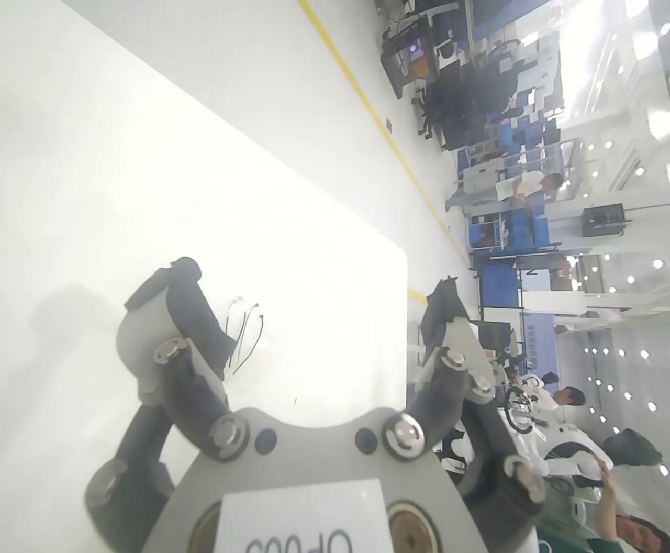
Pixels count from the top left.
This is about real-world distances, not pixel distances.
The distance separating the spot at (414, 19) and the spot at (383, 176) is roughly 154 cm.
Seen from the camera, of the spot at (414, 19) and the spot at (85, 113) the further one is the spot at (414, 19).
The estimated depth of the spot at (399, 56) from the camera is 229 cm.
The distance separating the spot at (147, 347) and the spot at (399, 56) is roughly 320 cm.
The spot at (599, 146) appears at a camera distance of 389 cm.
Comparing the spot at (486, 85) and the spot at (383, 176), the smaller distance from the camera belongs to the spot at (383, 176).
From the lens, the spot at (147, 347) is about 8 cm away.
The vector from the spot at (599, 146) to the spot at (85, 113) has a length of 640 cm.
